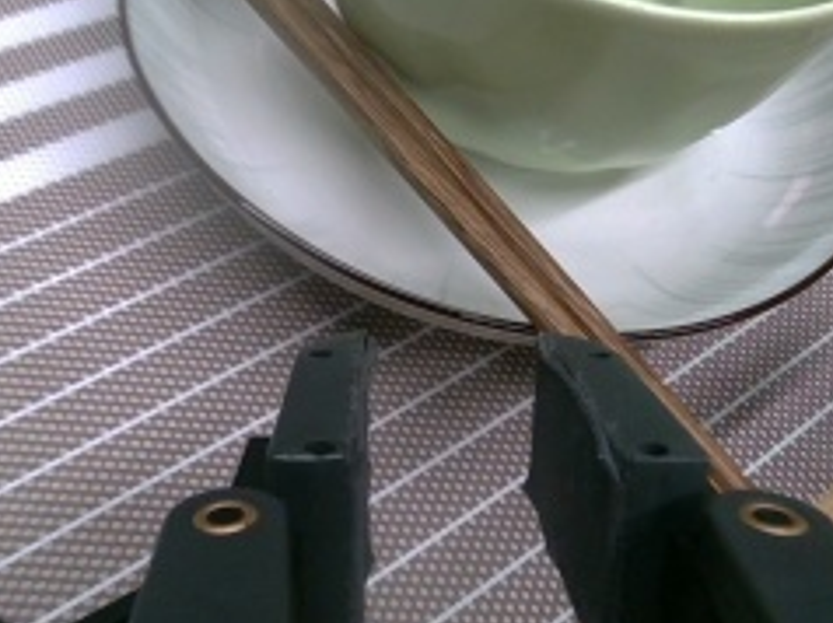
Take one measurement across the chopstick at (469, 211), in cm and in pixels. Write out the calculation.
True span ≈ 1.0 cm
Endpoints: (449, 230), (491, 193)
Apparent span = √((491 − 449)² + (230 − 193)²) = 56 px
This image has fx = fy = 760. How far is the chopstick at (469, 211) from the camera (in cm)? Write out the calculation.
Distance = focal length × true span ÷ apparent span = 760 × 1.0 ÷ 56 = 13.6 cm
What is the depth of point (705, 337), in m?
0.178
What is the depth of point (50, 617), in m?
0.132
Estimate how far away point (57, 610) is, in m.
0.132
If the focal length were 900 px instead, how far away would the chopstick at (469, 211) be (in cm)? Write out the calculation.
Distance = focal length × true span ÷ apparent span = 900 × 1.0 ÷ 56 = 16.1 cm
